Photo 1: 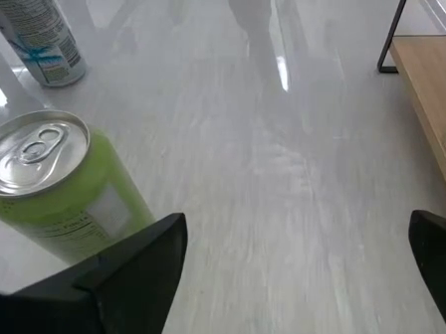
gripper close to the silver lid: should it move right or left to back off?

right

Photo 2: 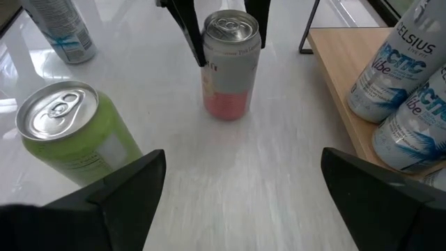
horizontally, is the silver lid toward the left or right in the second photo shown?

left

